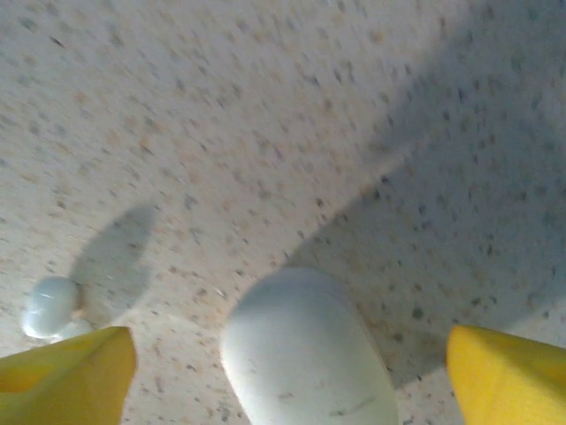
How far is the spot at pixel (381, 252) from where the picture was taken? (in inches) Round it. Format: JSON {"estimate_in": 4}
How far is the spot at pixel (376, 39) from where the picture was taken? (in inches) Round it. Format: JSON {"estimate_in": 4}
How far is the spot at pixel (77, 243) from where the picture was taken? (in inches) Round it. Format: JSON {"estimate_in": 5}
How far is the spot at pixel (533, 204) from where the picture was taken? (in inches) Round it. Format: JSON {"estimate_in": 4}
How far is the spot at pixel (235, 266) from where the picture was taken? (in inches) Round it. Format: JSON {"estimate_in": 5}
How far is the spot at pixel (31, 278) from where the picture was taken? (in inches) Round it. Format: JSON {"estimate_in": 5}
